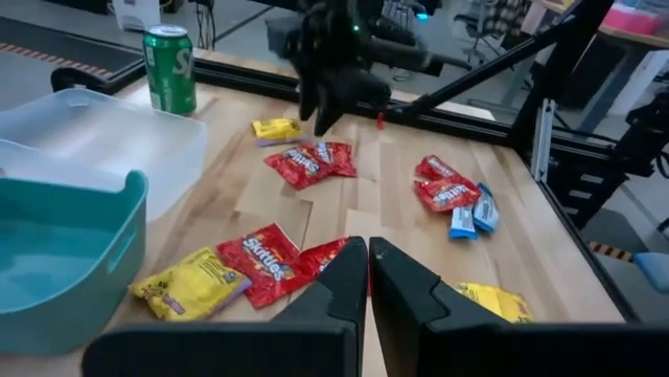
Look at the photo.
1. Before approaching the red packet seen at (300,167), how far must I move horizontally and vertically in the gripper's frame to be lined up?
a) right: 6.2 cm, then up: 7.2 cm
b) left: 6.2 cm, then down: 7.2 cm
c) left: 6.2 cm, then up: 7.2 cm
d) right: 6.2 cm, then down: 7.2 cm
b)
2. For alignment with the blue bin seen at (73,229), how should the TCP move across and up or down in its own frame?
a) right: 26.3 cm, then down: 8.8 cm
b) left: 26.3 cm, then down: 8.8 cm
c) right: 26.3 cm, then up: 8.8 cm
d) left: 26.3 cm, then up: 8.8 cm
b)
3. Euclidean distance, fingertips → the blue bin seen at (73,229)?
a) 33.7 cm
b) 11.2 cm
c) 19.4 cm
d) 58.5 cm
a)
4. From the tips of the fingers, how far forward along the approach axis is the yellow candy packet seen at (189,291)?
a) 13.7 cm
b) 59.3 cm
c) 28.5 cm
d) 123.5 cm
a)
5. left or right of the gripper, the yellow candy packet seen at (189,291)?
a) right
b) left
b)
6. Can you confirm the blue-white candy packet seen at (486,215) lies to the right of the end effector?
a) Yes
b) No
a)
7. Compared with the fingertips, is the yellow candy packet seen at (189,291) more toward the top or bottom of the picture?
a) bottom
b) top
a)
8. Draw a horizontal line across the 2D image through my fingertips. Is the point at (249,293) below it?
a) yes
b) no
a)
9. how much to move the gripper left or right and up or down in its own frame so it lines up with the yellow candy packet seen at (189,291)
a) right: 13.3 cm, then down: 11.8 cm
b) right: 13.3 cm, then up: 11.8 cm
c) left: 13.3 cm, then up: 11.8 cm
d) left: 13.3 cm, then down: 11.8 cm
d)
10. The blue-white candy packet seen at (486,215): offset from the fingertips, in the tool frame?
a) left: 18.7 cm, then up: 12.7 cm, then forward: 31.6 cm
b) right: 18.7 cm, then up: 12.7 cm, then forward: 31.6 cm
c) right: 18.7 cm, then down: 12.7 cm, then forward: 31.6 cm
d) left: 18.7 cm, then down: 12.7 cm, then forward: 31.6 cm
c)
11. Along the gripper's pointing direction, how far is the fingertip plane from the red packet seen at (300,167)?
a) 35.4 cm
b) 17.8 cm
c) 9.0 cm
a)
